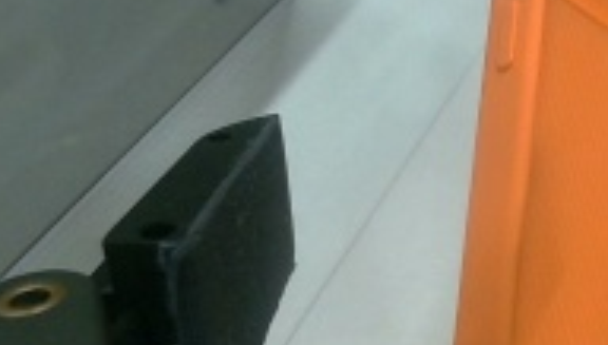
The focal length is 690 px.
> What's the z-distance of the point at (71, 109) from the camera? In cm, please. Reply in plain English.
The point at (71, 109) appears at a camera distance of 21cm.
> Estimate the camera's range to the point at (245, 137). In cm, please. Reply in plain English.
From the lens, the point at (245, 137) is about 10cm away.
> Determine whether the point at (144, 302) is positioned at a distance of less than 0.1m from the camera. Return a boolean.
True
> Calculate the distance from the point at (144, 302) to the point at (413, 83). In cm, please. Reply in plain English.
As the crow flies, the point at (144, 302) to the point at (413, 83) is 21cm.
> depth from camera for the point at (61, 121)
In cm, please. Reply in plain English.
The range from the camera to the point at (61, 121) is 21cm.
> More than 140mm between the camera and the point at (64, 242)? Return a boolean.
True
